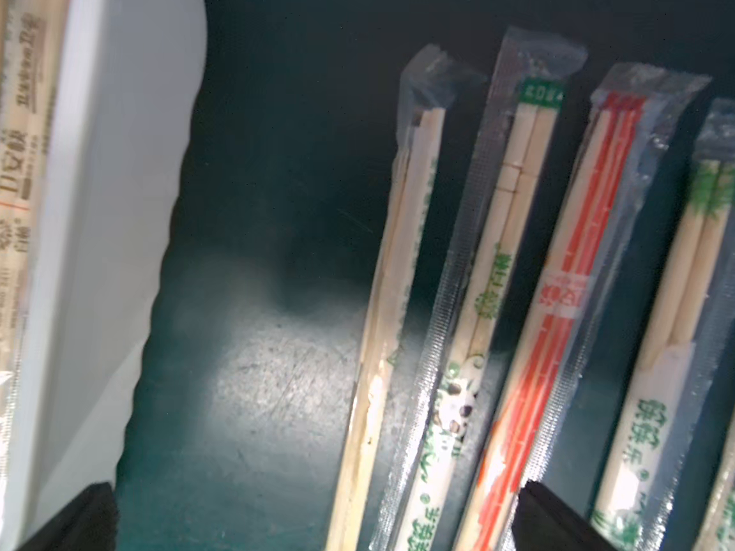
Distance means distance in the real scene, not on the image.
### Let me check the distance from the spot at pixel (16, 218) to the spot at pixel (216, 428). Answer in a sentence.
The distance is about 0.090 m.

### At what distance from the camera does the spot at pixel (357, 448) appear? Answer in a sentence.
Its depth is about 0.144 m.

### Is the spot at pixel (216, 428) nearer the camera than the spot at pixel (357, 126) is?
No

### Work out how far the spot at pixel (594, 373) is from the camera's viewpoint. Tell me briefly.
Roughly 0.137 m from the viewpoint.

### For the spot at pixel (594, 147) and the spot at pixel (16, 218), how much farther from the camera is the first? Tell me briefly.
Looks like 0.030 m.

